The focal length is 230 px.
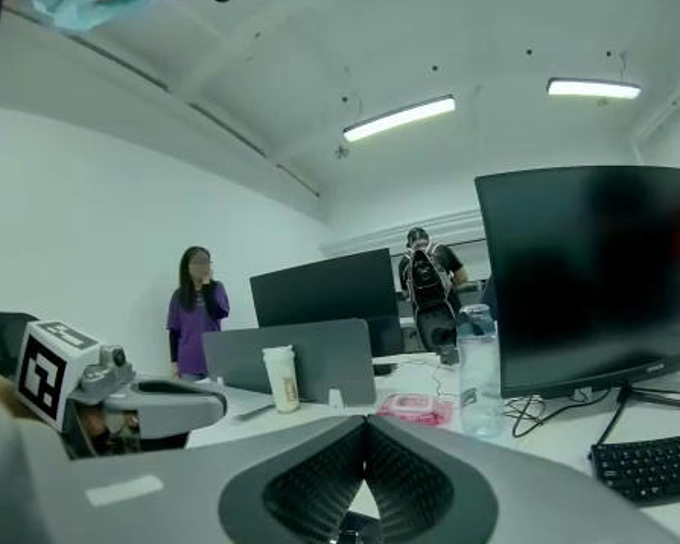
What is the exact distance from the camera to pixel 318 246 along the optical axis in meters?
3.850

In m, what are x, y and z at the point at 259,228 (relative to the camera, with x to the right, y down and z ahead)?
(-1.000, -0.547, 2.831)

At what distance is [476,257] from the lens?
125.74 inches

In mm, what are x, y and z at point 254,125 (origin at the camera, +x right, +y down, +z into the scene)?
(-1158, -1974, 2831)

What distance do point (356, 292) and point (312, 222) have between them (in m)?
3.279

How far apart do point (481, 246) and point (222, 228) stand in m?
3.498

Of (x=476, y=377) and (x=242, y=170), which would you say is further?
(x=242, y=170)

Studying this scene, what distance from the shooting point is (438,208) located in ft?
10.588

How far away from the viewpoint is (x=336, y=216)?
4104 millimetres

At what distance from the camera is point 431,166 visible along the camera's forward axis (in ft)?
10.876

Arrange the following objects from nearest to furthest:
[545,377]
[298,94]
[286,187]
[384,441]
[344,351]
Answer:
[384,441] < [545,377] < [344,351] < [298,94] < [286,187]

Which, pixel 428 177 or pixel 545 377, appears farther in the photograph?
pixel 428 177

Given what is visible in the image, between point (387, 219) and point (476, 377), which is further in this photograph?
point (387, 219)

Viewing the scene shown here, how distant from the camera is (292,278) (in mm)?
890

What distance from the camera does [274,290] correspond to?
3.050ft

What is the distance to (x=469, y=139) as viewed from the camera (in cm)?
298.1

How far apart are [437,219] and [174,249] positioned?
311.0 centimetres

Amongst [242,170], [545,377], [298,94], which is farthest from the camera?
[242,170]

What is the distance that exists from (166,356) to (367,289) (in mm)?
1768

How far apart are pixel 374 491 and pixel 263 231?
3.031 m

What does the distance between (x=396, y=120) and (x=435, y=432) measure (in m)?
2.717

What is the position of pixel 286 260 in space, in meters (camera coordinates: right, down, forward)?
(-0.721, -0.160, 3.124)

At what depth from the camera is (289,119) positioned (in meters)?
2.804
